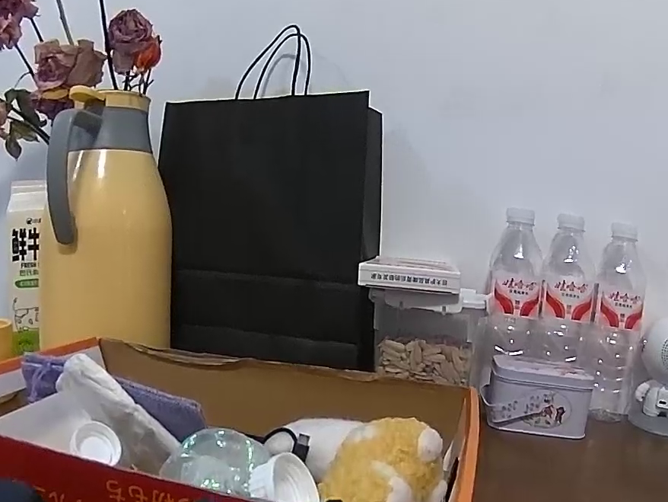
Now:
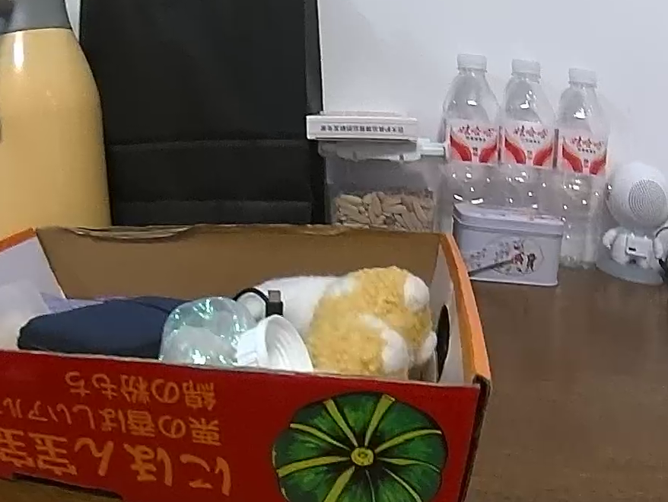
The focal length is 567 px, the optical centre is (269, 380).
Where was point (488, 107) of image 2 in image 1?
[534, 260]
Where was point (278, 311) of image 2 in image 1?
[300, 450]
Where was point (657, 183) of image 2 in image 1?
out of view
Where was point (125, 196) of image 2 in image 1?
[187, 318]
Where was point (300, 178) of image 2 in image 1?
[349, 321]
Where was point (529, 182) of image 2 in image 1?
[567, 335]
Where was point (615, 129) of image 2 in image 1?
[653, 283]
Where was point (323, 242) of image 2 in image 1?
[356, 388]
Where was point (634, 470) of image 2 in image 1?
out of view
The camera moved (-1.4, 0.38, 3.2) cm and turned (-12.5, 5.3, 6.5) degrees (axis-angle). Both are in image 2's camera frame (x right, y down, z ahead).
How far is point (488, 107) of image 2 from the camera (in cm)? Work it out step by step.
In image 1: (534, 260)
Lens distortion: too large to triangulate
Estimated depth ≈ 51.6 cm
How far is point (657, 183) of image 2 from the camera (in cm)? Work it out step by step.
In image 1: out of view, so can't triangulate
Estimated depth ≈ 47.2 cm
